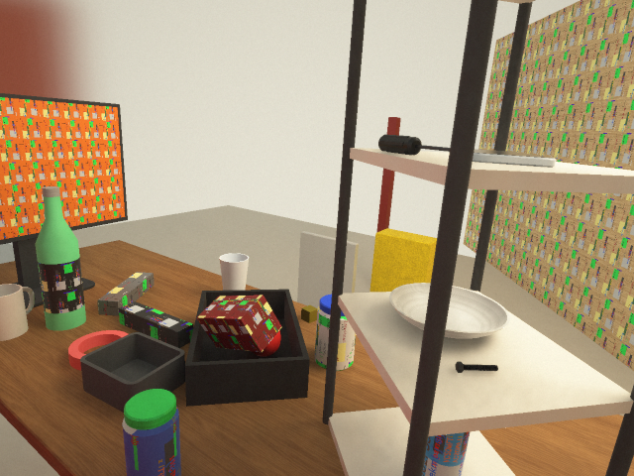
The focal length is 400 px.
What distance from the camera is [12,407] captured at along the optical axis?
24.41 inches

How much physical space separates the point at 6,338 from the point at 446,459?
0.849m

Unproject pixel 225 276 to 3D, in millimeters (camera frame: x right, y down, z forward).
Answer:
(-234, 97, 1011)

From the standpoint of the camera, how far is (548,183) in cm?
28.7

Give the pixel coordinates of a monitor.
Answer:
(60, 159)

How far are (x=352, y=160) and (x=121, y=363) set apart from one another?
1.862ft

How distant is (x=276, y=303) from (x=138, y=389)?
0.384m

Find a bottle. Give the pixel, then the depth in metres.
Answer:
(59,267), 0.814 metres

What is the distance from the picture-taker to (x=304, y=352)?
2.241 feet

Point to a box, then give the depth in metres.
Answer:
[125, 294], 0.956 metres

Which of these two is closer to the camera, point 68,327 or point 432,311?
point 432,311

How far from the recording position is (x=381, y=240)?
231.7cm

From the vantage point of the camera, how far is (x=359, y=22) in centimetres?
47.3

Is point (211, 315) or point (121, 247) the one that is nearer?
point (211, 315)

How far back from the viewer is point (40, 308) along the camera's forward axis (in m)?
0.935

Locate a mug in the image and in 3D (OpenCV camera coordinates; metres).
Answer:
(14, 310), at (-0.611, 0.147, 0.800)

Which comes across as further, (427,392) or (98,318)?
(98,318)

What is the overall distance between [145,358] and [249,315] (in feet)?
0.797

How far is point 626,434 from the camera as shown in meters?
0.377

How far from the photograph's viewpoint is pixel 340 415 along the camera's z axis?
0.627 metres

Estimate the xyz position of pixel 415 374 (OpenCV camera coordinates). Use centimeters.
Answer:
(9.7, 13.4, 39.0)
